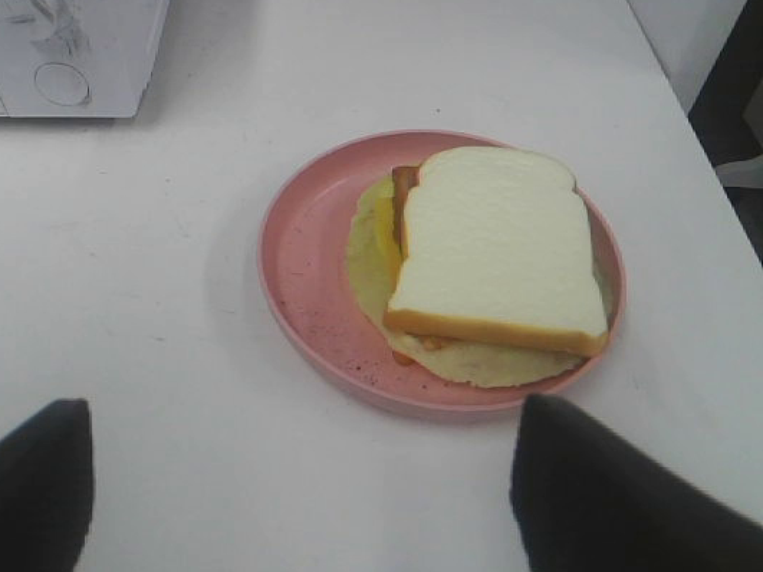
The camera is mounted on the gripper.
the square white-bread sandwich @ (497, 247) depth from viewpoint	391 millimeters
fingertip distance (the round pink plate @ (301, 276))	322 millimeters
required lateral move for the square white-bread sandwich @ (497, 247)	right
